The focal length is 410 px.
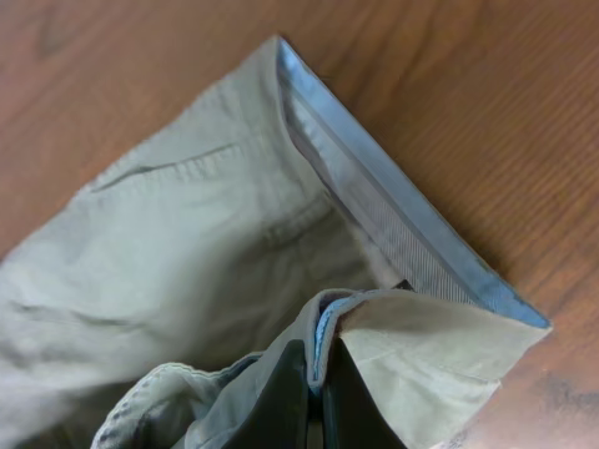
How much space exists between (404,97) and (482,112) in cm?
4.7

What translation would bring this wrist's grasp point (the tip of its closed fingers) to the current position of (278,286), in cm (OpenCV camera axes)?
(-1.7, 0.6, 17.4)

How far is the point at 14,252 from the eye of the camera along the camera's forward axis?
35.1 cm

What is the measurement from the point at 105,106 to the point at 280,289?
8.35 inches

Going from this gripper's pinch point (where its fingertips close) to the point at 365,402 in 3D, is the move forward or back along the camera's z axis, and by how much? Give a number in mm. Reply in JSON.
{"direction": "back", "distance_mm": 30}

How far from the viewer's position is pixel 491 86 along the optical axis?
23.6 centimetres

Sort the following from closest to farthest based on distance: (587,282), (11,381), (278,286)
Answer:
(587,282) → (278,286) → (11,381)

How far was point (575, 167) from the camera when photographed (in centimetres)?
21.7

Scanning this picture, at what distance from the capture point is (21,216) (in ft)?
1.162

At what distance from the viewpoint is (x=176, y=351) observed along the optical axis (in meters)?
0.291

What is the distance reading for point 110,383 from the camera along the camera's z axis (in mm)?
304

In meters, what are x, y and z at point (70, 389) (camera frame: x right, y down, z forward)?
(-0.173, 0.126, 0.313)

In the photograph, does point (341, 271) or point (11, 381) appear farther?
point (11, 381)

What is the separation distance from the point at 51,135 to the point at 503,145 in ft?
1.158

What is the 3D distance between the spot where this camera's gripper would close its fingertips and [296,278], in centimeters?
17.1

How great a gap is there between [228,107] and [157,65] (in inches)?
3.05

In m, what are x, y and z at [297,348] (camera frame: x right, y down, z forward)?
(0.000, 0.027, 0.087)

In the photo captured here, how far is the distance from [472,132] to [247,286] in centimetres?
17.3

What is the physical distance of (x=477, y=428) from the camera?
0.221m

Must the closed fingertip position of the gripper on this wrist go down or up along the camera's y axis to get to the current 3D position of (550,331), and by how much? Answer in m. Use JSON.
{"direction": "down", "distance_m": 0.024}

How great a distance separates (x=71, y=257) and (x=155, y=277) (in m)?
0.081

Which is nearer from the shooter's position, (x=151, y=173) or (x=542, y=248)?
(x=542, y=248)

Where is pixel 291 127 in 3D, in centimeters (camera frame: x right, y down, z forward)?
(-0.5, -6.5, 27.2)

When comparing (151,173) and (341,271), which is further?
(151,173)

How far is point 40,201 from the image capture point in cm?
34.9

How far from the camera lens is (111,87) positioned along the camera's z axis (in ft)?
1.096

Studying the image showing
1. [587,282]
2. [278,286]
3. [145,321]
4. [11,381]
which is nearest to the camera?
[587,282]
